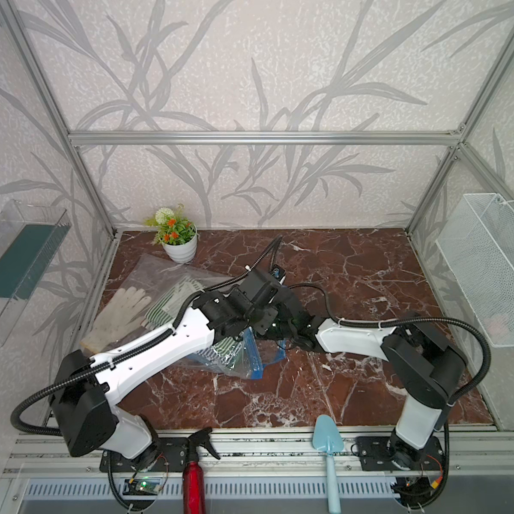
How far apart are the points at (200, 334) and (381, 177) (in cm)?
90.6
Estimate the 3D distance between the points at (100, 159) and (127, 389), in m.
0.84
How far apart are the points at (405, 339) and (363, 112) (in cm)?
69.3
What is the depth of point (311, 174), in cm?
109.2
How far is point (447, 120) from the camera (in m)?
0.94
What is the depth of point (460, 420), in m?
0.81
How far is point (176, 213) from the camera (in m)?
1.07
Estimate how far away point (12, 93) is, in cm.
76.1
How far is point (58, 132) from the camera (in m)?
0.92
